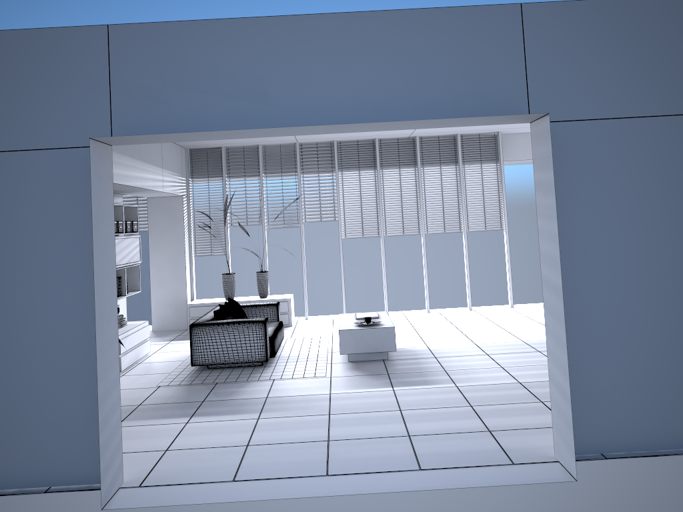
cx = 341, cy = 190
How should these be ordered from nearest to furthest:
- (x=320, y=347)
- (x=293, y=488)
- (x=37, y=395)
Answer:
(x=293, y=488) → (x=37, y=395) → (x=320, y=347)

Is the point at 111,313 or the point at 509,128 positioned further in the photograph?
the point at 509,128

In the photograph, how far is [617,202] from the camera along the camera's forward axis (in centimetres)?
397

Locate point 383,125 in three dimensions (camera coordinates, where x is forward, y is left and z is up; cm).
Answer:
(377, -27, 42)

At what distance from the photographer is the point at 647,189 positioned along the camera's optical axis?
13.1 feet

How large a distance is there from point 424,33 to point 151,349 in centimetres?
623

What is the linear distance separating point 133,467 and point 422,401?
2.44 metres

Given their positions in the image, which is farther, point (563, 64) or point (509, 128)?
point (509, 128)

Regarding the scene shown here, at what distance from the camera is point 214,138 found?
12.8 feet

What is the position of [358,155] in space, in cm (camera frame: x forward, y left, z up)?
(1033, -30, 62)

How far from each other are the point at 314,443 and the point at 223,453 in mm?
660

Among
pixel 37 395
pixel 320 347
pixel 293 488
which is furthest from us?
pixel 320 347

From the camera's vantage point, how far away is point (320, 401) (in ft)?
17.6

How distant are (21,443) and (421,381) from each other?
3.52 m

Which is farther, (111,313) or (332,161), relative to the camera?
(332,161)

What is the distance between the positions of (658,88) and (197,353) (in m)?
5.34

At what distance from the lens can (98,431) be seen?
386 centimetres

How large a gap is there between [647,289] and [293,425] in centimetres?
286

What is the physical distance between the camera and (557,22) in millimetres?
4039

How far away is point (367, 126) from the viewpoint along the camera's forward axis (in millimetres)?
3755

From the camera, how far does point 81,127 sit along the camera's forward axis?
3.97 metres

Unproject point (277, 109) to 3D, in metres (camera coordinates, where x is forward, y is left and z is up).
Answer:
(3.99, 0.43, 0.55)

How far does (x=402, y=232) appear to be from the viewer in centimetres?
1025
